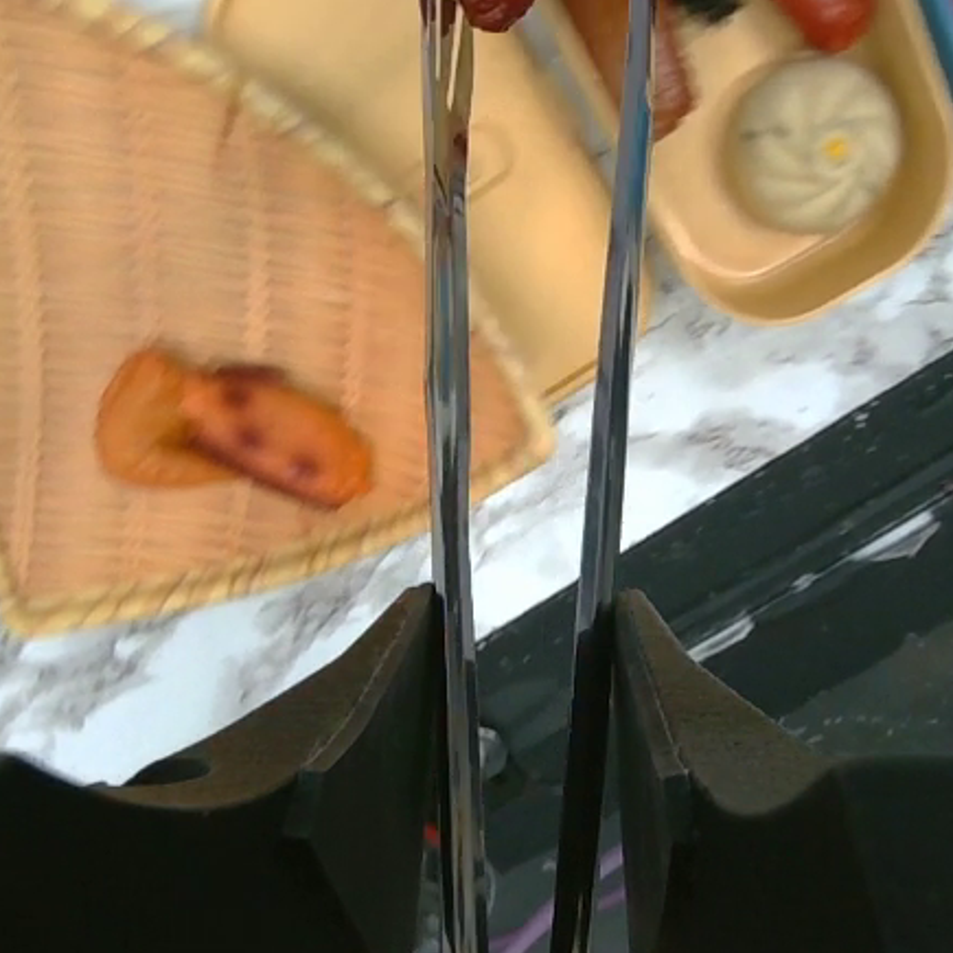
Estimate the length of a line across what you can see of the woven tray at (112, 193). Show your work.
Real size ~ 20.4 cm
Edge pixels: (161, 27), (168, 609)
Size in the image = sqrt((168 - 161)**2 + (609 - 27)**2) = 582 px
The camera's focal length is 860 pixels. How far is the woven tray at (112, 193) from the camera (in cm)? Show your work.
Distance = focal length * real size / size in the image = 860 * 20.4 / 582 = 30.1 cm
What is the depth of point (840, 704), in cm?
43.3
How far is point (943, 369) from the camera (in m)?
0.37
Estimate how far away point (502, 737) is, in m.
0.42
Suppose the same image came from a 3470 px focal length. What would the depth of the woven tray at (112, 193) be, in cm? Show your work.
Distance = focal length * real size / size in the image = 3470 * 20.4 / 582 = 121.6 cm
